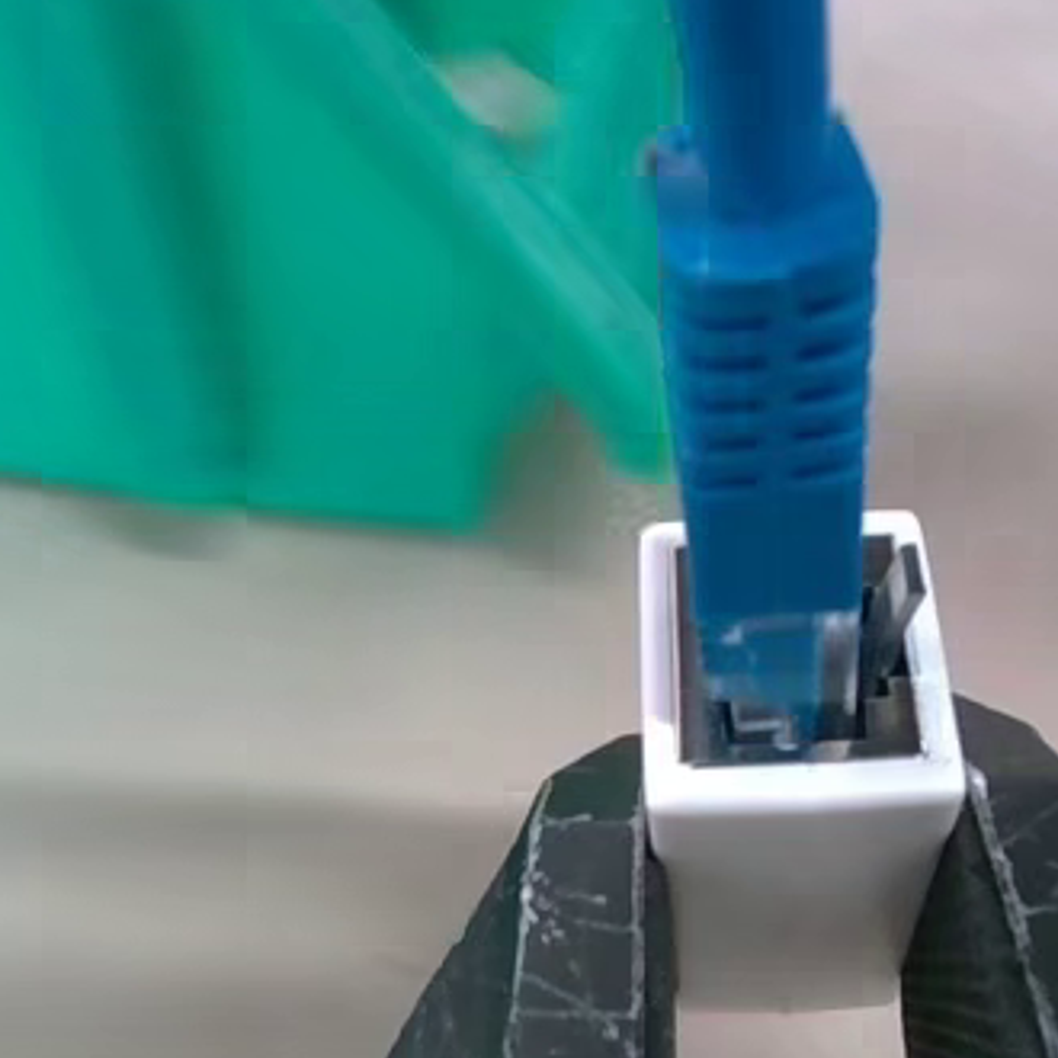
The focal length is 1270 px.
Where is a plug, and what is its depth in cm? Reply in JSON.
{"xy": [796, 851], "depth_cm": 7.6}
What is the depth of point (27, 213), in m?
0.126
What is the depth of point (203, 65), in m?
0.112
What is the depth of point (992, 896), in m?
0.069
